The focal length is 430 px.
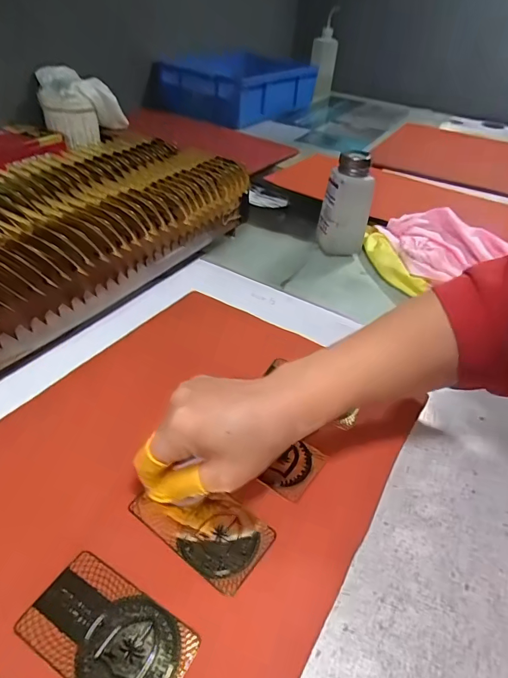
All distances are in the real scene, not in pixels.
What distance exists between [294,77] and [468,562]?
44.96 inches

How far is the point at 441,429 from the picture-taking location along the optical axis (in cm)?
36.4

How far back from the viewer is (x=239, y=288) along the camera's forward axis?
50.8cm

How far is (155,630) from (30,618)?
65mm

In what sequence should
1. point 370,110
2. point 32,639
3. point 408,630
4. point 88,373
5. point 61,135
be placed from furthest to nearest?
point 370,110 → point 61,135 → point 88,373 → point 408,630 → point 32,639

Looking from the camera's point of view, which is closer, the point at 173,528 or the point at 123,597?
the point at 123,597

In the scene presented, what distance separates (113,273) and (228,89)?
2.317 feet

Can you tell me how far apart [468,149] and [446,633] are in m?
1.083

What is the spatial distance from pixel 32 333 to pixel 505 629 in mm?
390

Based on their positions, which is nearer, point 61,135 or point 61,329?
point 61,329

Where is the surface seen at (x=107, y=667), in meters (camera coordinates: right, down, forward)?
(-0.072, 0.161, 0.211)

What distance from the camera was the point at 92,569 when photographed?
0.805 ft

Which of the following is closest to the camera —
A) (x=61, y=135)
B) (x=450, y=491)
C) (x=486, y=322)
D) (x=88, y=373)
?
(x=486, y=322)

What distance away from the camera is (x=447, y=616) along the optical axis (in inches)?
9.86

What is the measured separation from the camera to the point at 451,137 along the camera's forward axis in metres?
1.031

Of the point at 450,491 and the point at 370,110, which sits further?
the point at 370,110

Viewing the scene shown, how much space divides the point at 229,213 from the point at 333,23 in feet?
3.455

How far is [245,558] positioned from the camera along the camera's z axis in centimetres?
25.8

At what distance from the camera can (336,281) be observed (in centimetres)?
54.3

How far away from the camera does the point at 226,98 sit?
962mm

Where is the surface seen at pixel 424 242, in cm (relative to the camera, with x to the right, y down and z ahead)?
(22.7, -12.8, 57.4)

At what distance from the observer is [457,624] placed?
0.812 feet

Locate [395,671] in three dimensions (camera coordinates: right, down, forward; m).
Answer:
(0.074, 0.175, 0.227)
